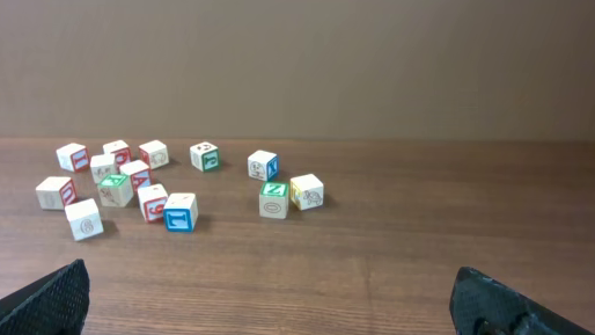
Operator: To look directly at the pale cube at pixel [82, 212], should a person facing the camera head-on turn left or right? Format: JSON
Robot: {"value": "right"}
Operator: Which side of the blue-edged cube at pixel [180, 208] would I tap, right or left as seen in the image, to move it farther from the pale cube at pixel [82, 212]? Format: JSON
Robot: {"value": "left"}
